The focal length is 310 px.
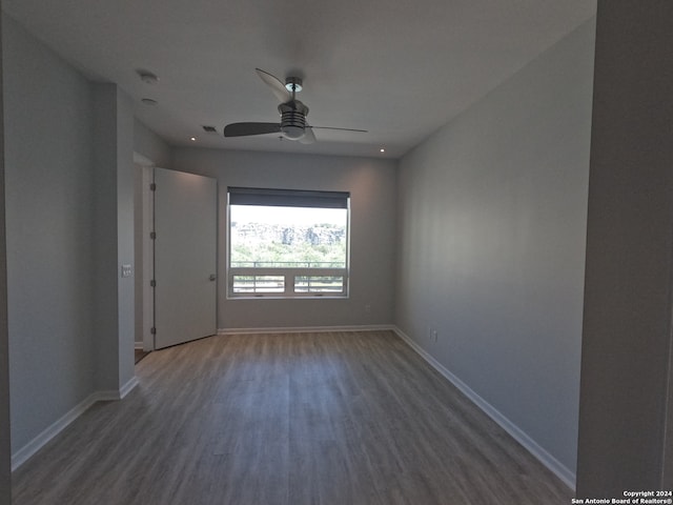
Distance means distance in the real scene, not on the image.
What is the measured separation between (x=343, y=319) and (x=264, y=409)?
242 cm

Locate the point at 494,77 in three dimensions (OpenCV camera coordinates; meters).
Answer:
(1.25, -1.38, 2.41)

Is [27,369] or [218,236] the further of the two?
[218,236]

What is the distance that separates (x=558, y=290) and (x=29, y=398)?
139 inches

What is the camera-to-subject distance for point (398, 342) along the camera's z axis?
4383mm

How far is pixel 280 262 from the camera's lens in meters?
4.80

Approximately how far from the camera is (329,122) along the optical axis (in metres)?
3.42

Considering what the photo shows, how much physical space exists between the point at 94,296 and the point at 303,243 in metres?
2.74

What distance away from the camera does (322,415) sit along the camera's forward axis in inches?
99.6

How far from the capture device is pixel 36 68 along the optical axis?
2059 mm

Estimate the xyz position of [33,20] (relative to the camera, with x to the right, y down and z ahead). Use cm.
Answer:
(-188, -144, 189)

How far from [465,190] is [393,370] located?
2.07 metres

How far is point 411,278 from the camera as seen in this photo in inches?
169

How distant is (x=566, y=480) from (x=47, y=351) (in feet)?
11.5

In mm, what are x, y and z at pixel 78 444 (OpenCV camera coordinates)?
(-1802, 1340, 2131)

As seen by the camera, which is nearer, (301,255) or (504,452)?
(504,452)

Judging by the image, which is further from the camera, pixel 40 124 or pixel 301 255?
pixel 301 255

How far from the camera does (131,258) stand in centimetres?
295

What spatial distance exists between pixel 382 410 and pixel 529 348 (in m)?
1.26

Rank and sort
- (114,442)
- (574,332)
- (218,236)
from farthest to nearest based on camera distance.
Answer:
(218,236)
(114,442)
(574,332)

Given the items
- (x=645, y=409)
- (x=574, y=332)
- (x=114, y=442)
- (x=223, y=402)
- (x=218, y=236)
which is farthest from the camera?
(x=218, y=236)

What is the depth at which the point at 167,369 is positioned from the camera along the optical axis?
3.37 meters

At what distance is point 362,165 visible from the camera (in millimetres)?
4855
